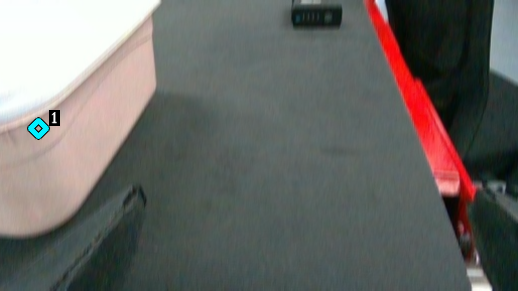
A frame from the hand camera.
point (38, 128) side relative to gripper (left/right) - left
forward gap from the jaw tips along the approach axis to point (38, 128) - 0.165 meters
